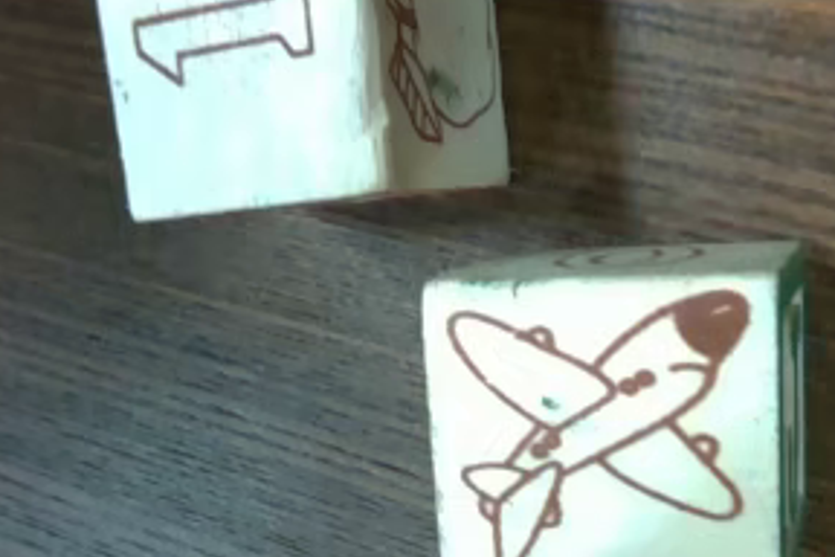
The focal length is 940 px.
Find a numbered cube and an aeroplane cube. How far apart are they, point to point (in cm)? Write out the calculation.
Numbered cube: at (302, 30), depth ≈ 8.0 cm
Aeroplane cube: at (616, 433), depth ≈ 7.7 cm
Gap in the image plane ≈ 4.3 cm
Depth gap = 8.0 - 7.7 = 0.3 cm
Straight-line distance = sqrt(gap in the image plane^2 + depth gap^2) = sqrt(4.3^2 + 0.3^2) = 4.3 cm
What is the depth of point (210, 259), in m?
0.124
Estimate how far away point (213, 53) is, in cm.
8.3
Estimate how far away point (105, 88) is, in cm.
12.5
